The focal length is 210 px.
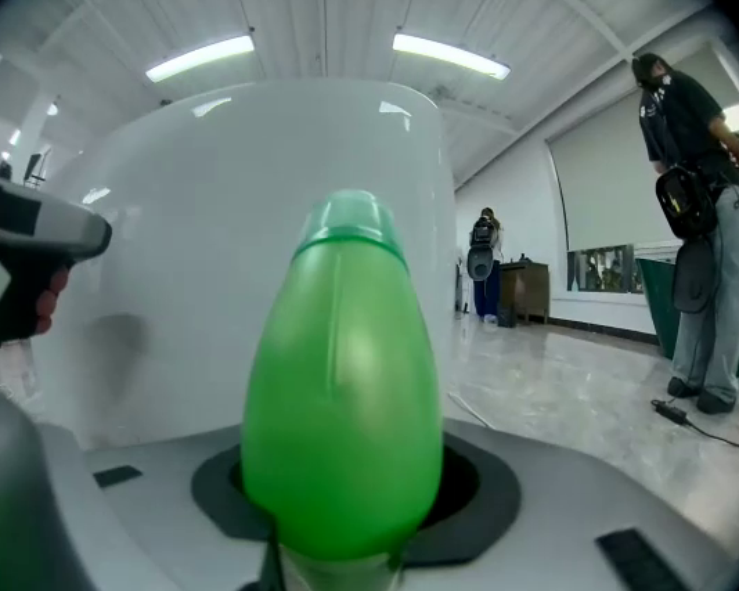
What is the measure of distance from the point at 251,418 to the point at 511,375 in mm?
1068

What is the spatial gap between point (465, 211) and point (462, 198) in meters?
0.33

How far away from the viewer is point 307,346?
2.44 inches

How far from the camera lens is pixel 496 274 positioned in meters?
2.48

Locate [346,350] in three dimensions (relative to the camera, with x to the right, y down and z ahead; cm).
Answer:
(-0.7, 1.7, 6.1)

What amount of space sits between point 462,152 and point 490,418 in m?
4.35

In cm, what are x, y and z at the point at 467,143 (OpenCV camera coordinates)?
(170.9, -264.3, 307.1)

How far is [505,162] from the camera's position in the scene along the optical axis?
2.98m

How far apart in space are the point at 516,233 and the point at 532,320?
142.4 cm

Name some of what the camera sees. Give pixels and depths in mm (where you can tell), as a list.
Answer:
- bottle (343,391): 58 mm
- floor (613,391)

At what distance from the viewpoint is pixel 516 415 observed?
503mm

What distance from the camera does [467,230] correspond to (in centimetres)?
423.0

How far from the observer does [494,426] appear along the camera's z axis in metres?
0.46

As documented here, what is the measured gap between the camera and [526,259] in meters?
2.33

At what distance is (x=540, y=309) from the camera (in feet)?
7.85
